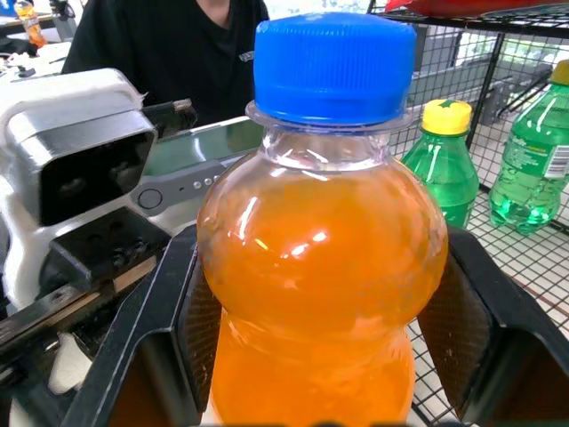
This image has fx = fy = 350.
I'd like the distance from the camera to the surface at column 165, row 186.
Roughly 33.2 centimeters.
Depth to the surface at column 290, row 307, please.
Roughly 6.4 centimeters.
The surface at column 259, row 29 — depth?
Roughly 6.2 centimeters.
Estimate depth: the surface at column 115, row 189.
Roughly 12.9 centimeters.
